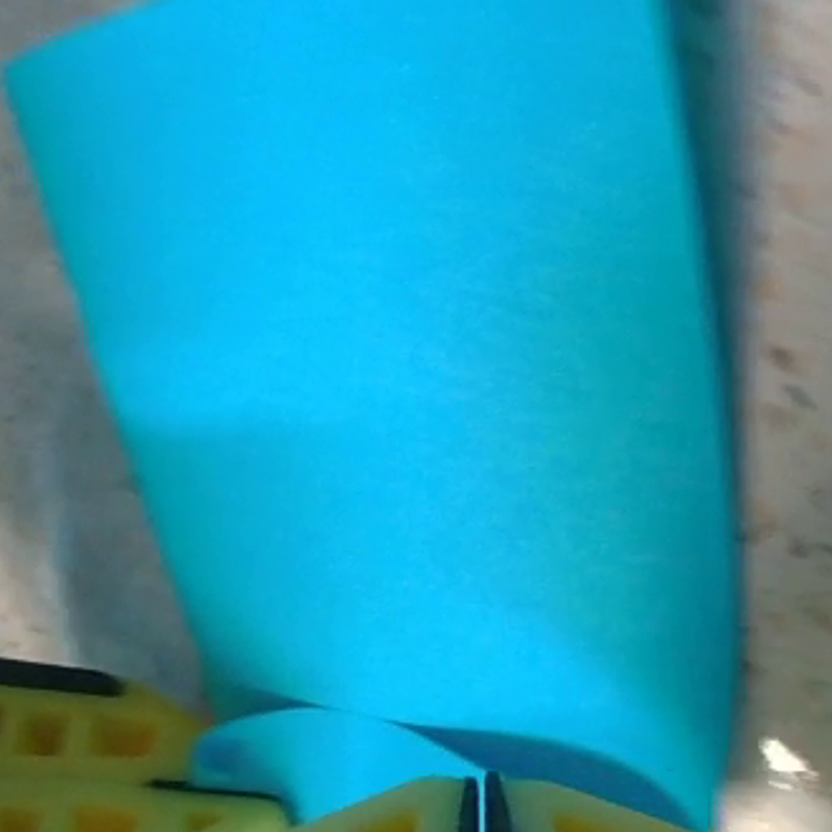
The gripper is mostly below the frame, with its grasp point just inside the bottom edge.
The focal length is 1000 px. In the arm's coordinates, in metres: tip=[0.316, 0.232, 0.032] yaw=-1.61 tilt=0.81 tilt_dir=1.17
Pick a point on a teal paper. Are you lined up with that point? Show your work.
Teal paper: at (366, 178)
Going straight down, the gripper lands at: (630, 739)
Offset right in the image ≈ -0.025 m
Offset up in the image ≈ 0.061 m
Image right, in the arm's axes = (cos(yaw), sin(yaw)) = (cos(-1.61), sin(-1.61)) = (-0.039, -0.999)
Image up, in the arm's axes = (-sin(yaw), cos(yaw)) = (0.999, -0.039)
Move = offset right × image right + offset up × image up = -0.025 × (-0.039, -0.999) + 0.061 × (0.999, -0.039) = (0.062, 0.023) m
Target = tip + move = (0.316, 0.232) + (0.062, 0.023) = (0.378, 0.255) m
Distance to move = √(0.062² + 0.023²) = 0.066 m
Lined up (within 0.02 m)? 0.066 ≥ 0.02, so no
